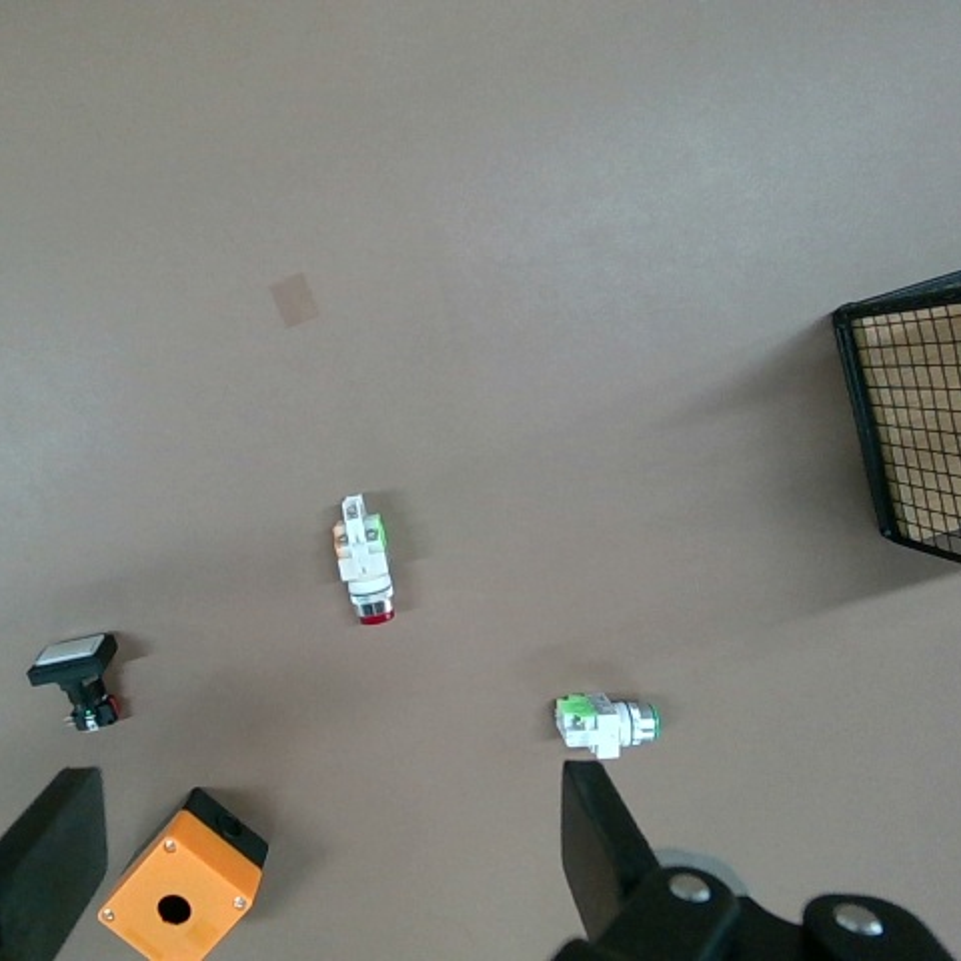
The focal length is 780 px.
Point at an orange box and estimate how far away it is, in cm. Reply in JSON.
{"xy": [185, 883], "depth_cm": 49.3}
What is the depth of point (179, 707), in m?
0.544
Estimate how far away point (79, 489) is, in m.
0.523
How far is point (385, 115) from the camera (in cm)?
48.4
